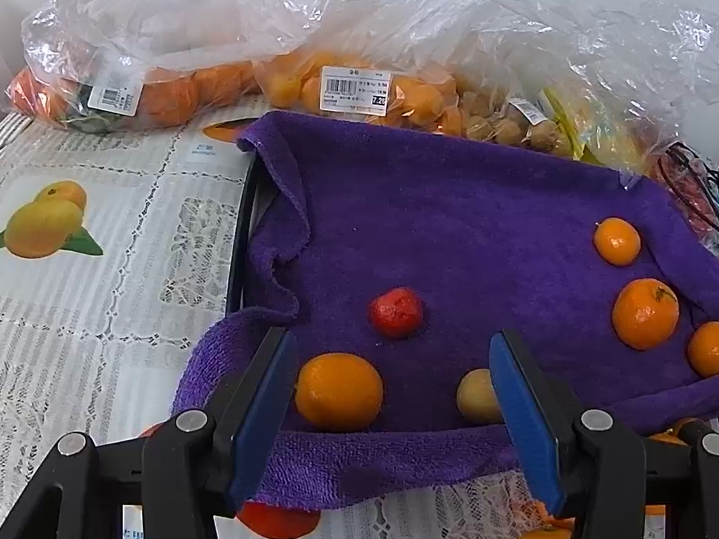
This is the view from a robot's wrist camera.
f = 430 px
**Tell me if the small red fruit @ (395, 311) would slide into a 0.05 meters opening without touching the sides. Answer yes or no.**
yes

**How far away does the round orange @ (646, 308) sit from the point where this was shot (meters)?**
0.215 meters

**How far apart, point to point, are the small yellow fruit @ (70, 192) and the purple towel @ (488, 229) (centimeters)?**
27.4 centimeters

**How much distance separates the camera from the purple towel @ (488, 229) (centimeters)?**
27.8 centimeters

